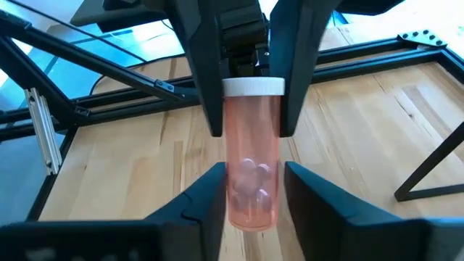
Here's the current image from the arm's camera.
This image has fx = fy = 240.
Question: If I want the jaws centered on the pink bottle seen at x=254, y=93 vertically in the wrist view, how far up or down do I go in cm?
Answer: 3.7 up

Question: Sideways adjustment for the pink bottle in cm?
Answer: 0.4 left

